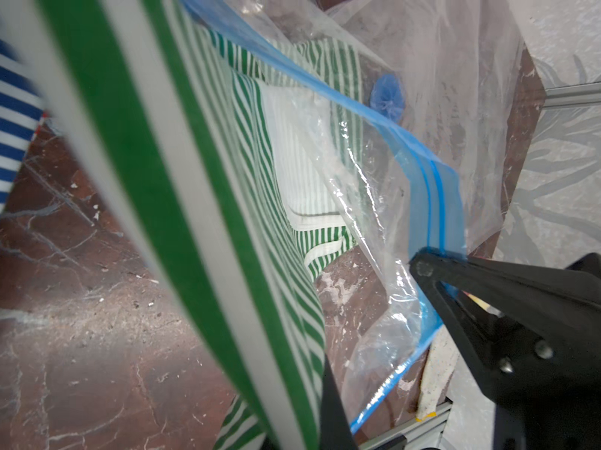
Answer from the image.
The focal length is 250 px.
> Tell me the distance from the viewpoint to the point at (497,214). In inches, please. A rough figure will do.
20 inches
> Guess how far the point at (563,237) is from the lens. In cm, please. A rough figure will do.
52 centimetres
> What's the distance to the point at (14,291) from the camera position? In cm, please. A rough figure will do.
16 centimetres
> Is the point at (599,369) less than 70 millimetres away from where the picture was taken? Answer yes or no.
no
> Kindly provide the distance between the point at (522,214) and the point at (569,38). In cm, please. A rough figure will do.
33 centimetres
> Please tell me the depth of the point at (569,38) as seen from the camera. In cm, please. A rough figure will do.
43 centimetres
